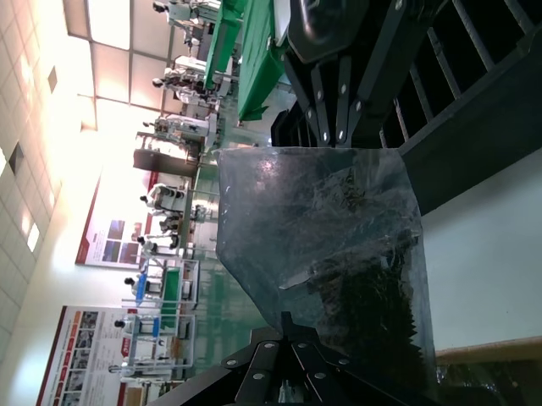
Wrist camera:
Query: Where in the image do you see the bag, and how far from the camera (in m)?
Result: (325, 271), 0.2 m
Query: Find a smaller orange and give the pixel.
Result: I don't see any smaller orange in this image.
